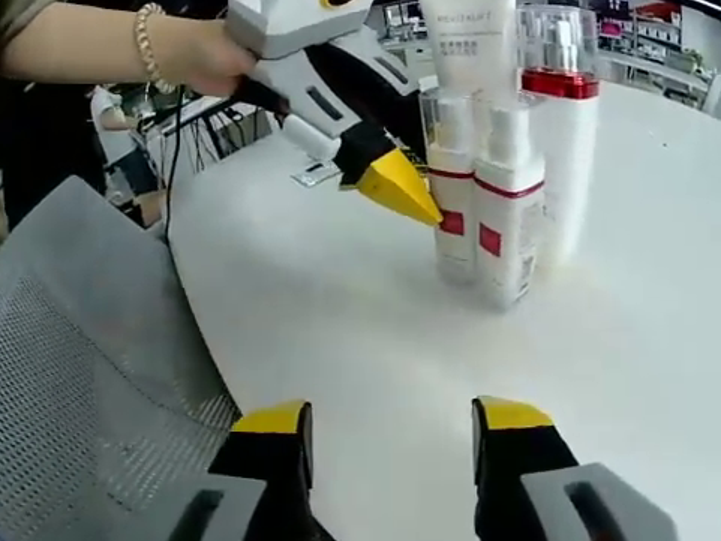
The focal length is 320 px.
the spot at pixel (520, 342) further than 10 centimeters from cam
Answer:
yes
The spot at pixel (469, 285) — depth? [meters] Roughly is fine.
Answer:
0.19
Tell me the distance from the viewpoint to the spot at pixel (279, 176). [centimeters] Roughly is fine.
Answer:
43
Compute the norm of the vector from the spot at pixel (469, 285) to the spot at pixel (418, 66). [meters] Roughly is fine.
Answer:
3.06
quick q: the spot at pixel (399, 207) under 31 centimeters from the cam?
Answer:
yes
